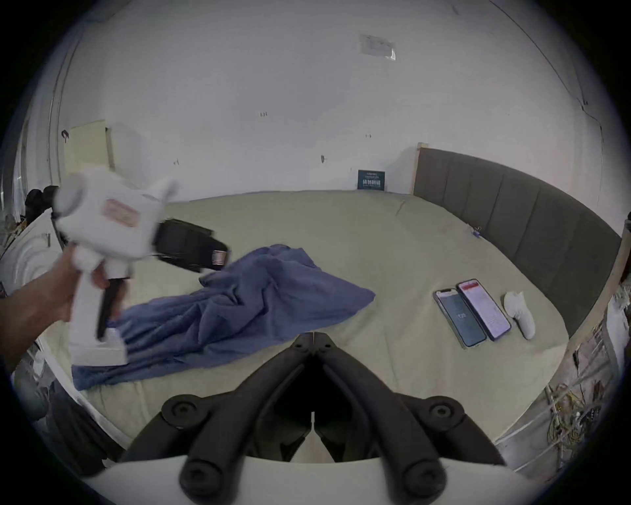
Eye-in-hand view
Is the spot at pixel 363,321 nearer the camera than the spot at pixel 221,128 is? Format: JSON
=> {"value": true}
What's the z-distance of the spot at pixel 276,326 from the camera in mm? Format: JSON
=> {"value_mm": 282}
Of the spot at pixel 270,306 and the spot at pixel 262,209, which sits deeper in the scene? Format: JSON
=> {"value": "spot at pixel 262,209"}
